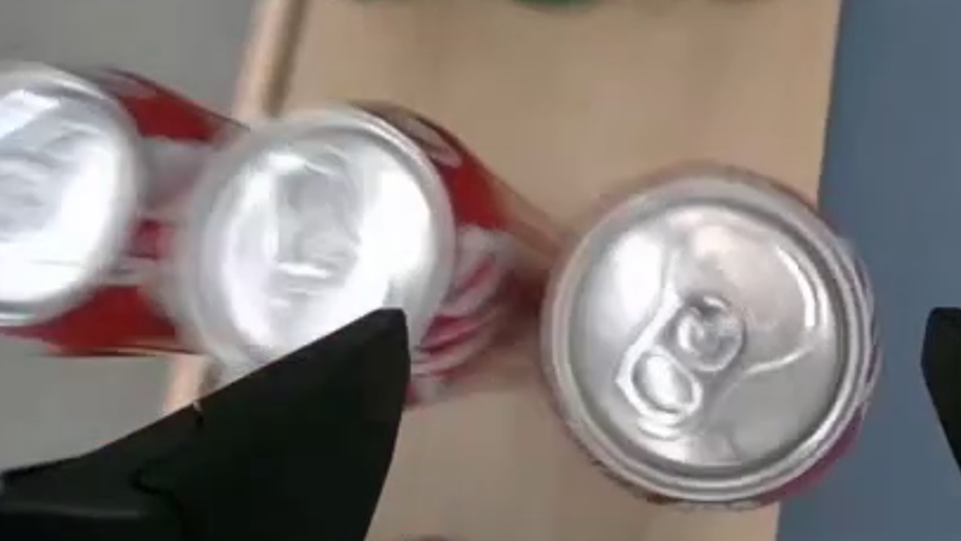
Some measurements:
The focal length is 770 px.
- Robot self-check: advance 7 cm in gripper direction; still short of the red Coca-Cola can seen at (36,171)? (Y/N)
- N
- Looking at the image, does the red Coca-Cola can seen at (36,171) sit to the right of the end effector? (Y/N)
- N
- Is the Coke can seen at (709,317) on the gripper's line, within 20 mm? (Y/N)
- Y
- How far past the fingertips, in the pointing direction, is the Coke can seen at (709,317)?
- Something like 11 mm.
